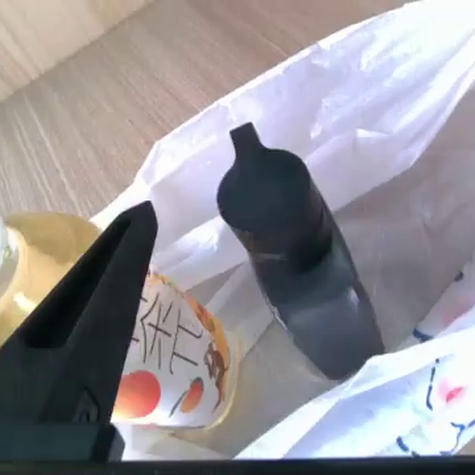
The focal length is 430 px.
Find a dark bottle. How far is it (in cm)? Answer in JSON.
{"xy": [271, 205], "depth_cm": 13.4}
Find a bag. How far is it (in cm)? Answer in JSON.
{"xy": [462, 100], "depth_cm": 25.4}
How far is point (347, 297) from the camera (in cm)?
15.7
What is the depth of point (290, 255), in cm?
14.5
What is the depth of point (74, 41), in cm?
44.1
